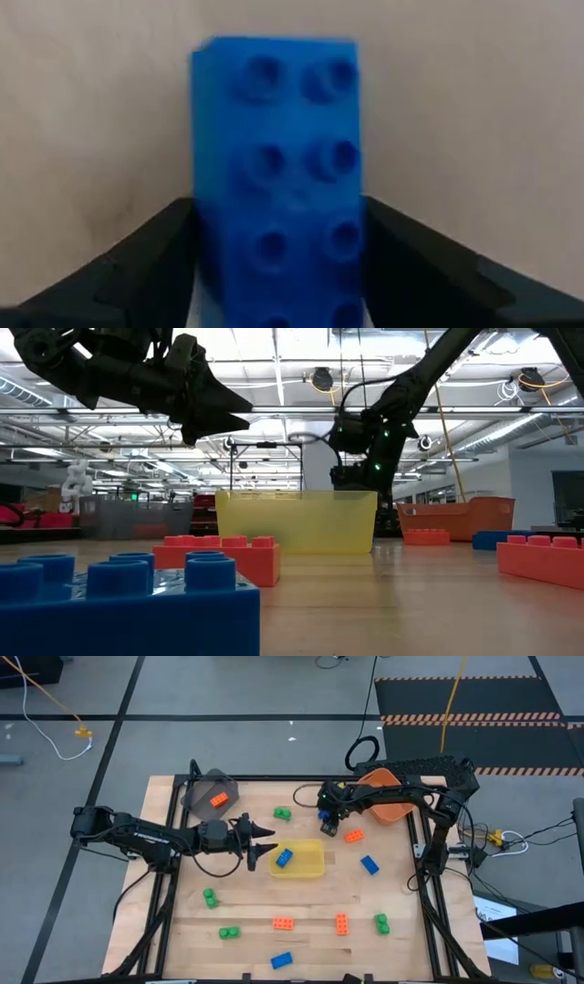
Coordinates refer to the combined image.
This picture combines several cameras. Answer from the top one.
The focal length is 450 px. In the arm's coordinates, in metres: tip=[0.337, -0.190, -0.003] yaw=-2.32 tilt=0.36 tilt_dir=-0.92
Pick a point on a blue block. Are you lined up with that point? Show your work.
Blue block: at (277, 191)
Where the gripper would land: (270, 215)
Gap right in the picture ≈ -0.003 m
Gap up in the picture ≈ 0.009 m
Picture right, in the arm's axes = (cos(yaw), sin(yaw)) = (cos(-2.32), sin(-2.32)) = (-0.681, -0.732)
Picture up, in the arm's axes = (-sin(yaw), cos(yaw)) = (0.732, -0.681)
Move = gap right × picture right + gap up × picture up = -0.003 × (-0.681, -0.732) + 0.009 × (0.732, -0.681) = (0.009, -0.004) m
Target = tip + move = (0.337, -0.190) + (0.009, -0.004) = (0.346, -0.194) m
Length of the move = √(0.009² + (-0.004)²) = 0.010 m
Lined up (within 0.02 m)? 0.010 < 0.02, so yes
